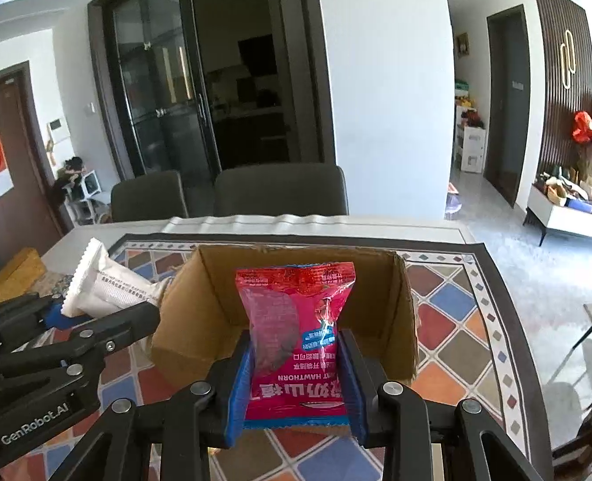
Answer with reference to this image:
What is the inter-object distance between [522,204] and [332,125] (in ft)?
6.652

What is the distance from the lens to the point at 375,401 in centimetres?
6.8

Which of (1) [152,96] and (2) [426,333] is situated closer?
(2) [426,333]

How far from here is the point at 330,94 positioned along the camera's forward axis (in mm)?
1140

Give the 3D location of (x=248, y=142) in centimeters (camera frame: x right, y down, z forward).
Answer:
(-59.5, -125.8, 327.8)

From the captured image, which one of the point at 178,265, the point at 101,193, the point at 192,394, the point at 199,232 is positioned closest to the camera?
the point at 192,394

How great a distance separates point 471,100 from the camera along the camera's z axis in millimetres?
2752

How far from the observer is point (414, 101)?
1.068 meters

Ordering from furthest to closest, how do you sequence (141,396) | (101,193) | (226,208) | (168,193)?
(101,193) → (168,193) → (226,208) → (141,396)

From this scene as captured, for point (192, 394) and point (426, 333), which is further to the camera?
point (426, 333)

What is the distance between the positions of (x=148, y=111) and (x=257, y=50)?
78.26 inches

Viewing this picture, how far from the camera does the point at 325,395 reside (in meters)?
0.091

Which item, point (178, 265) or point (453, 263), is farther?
point (178, 265)

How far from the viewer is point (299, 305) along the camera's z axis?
0.105 m

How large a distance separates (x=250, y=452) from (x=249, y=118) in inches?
134.78

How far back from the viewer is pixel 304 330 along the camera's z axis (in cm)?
10.0

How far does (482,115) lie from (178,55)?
129.61 inches

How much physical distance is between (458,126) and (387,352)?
143.33 inches

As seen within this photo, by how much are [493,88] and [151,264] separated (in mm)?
3568

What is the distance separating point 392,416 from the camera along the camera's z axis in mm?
63

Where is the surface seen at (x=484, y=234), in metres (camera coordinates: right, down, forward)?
(1.460, -0.080, 1.758)

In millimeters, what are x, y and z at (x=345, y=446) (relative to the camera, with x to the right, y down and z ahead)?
(54, 217, 226)

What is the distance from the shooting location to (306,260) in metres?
0.284
